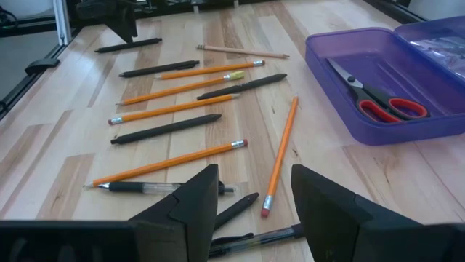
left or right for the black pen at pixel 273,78 right
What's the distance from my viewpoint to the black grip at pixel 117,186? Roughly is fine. roughly 10 in
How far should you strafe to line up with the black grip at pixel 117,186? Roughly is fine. left by 5 in
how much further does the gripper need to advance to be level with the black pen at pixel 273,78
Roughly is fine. roughly 11 in
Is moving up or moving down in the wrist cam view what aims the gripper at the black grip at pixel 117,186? down
